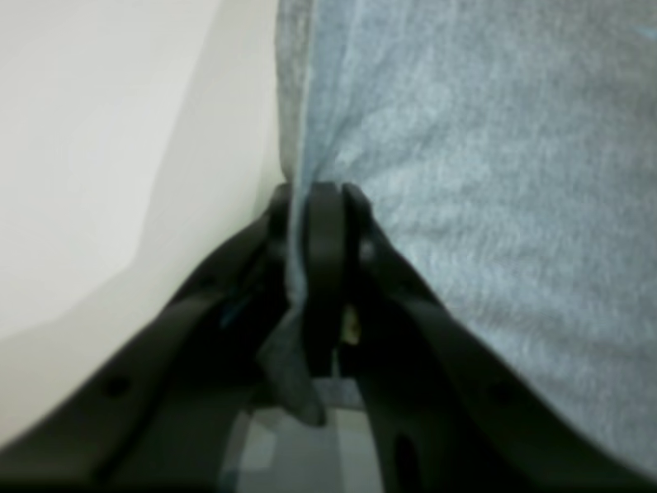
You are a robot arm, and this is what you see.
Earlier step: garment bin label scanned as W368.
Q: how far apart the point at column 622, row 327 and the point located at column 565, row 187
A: Approximately 2.1 in.
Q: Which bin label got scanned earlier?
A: The scanned bin label was W368.
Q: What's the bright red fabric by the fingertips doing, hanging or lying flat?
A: It's grey-blue, not bright red.
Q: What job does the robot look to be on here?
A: It seems to be handling a piece of fabric by its edge, maybe to fold or move it.
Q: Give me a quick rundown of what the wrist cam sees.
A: A black two-fingered gripper reaches in from the bottom of the frame and is closed around the edge of a heathered grey-blue fabric. The fabric fills most of the right side, with a fold running up from the fingertips. A plain pale surface with a soft shadow shows on the left.
